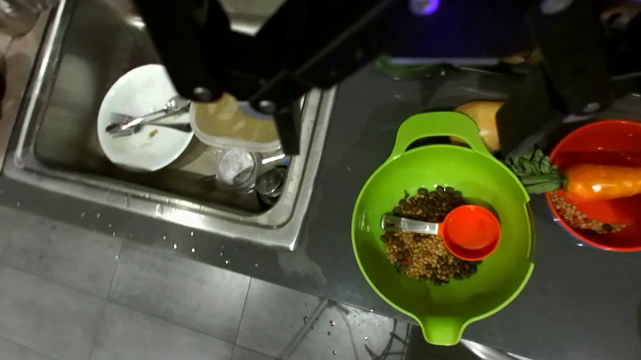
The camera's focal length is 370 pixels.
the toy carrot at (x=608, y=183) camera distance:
16.4 inches
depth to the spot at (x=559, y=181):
16.7 inches
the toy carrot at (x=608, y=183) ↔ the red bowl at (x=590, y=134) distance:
2.5 inches
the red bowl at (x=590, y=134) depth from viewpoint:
17.3 inches
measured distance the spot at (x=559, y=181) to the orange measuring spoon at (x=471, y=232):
4.4 inches
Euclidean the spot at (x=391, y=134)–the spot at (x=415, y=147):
2.0 inches
